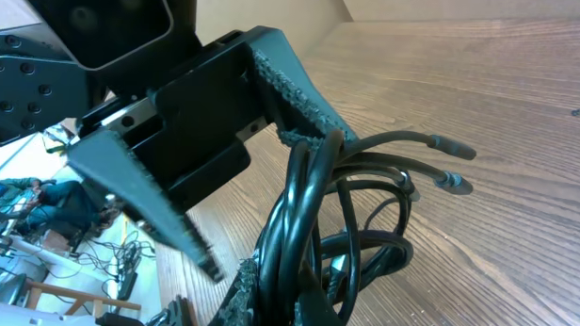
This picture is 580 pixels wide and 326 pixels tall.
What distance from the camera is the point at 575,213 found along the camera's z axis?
0.299 metres

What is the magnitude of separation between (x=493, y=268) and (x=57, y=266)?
368.9 cm

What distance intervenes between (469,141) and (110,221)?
3682 millimetres

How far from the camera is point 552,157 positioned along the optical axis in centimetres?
34.3

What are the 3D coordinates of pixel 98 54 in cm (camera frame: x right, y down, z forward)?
(-7.7, -4.3, 12.0)

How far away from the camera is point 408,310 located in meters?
0.331

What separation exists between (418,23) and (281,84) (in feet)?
2.201

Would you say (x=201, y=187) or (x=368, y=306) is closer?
(x=201, y=187)

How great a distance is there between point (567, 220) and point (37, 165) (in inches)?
161.99

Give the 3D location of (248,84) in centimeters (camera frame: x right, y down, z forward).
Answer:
(-2.2, -4.2, 16.3)

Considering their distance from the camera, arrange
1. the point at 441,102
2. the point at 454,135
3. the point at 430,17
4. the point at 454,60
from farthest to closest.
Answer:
the point at 430,17, the point at 454,60, the point at 441,102, the point at 454,135

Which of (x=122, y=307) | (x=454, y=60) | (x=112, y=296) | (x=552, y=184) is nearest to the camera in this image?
(x=552, y=184)

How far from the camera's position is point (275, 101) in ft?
0.520

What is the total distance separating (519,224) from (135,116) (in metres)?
0.371

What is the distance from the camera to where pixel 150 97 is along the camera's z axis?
0.468 feet

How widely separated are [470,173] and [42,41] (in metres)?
0.440

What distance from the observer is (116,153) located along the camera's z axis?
119 mm

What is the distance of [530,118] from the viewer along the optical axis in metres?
0.387

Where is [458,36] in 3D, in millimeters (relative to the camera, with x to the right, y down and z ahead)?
(314, -237, 570)

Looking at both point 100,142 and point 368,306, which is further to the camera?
point 368,306

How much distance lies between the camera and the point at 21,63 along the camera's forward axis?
17.2 centimetres

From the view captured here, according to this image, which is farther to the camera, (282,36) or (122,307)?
(122,307)

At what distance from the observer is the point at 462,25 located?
0.580 metres
